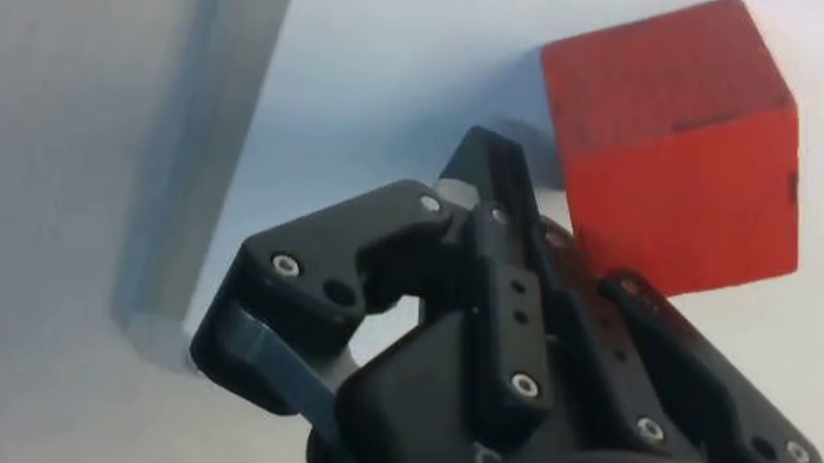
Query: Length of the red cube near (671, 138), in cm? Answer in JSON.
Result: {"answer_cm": 7}
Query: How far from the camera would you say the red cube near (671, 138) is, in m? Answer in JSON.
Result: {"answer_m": 0.22}
